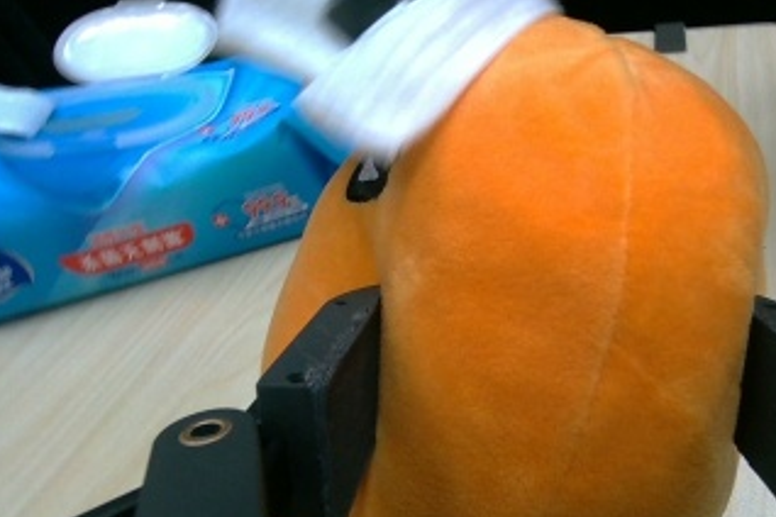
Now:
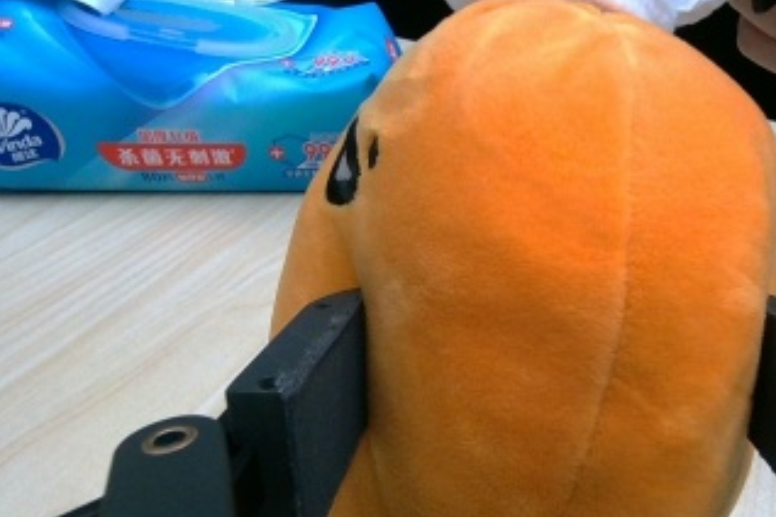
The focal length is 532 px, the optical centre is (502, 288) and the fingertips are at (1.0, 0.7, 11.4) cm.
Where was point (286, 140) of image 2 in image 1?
[225, 206]
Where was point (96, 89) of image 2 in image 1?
[38, 211]
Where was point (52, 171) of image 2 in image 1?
[32, 293]
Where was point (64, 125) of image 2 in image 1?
[25, 251]
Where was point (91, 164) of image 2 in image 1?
[61, 278]
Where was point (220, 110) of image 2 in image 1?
[155, 197]
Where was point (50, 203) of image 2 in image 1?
[41, 321]
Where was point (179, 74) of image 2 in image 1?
[106, 174]
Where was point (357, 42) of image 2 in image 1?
[270, 87]
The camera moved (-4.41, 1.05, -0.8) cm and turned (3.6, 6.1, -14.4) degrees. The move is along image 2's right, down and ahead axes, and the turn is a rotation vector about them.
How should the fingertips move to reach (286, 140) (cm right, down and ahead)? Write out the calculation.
Match in image 1: (225, 206)
Lens distortion: small
Corrected for the turn = (225, 206) rotated by (-3.6, -6.1, 14.4) degrees = (180, 159)
Shift in x = 180 − 286 = -106 px
Pixels from centre = 180 − 502 = -322 px
Depth = (focal length × move right − pixels from centre × move ahead) / shift = (532 × (-4.41) − (-322) × (-0.8)) / (-106) = (-2346.12 − 257.6) / (-106) = -2603.72 / (-106) = 24.6 cm
Right of the camera = (x − centre x) × depth / focal length = (286 − 502) × 24.6 / 532 = -10.0 cm
Down from the camera = (y − centre y) × depth / focal length = (140 − 288) × 24.6 / 532 = -6.8 cm
Offset = (right, down, depth) − fingertips = (-10.0, -6.8, 24.6) − (1.0, 0.7, 11.4) = (-11.0, -7.5, 13.2) cm
Between the fingers? no
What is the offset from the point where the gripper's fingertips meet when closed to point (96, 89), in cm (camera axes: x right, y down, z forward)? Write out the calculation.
Match in image 1: (38, 211)
Lens distortion: small
Corrected for the turn = (38, 211) rotated by (-3.6, -6.1, 14.4) degrees = (-29, 108)
Shift in x = -29 − 96 = -125 px
Pixels from centre = -29 − 502 = -531 px
Depth = (focal length × move right − pixels from centre × move ahead) / shift = (532 × (-4.41) − (-531) × (-0.8)) / (-125) = (-2346.12 − 424.8) / (-125) = -2770.92 / (-125) = 22.2 cm
Right of the camera ≈ -17.2 cm
Down from the camera ≈ -8.4 cm
Offset = (right, down, depth) − fingertips = (-17.2, -8.4, 22.2) − (1.0, 0.7, 11.4) = (-18.2, -9.1, 10.8) cm
Between the fingers? no
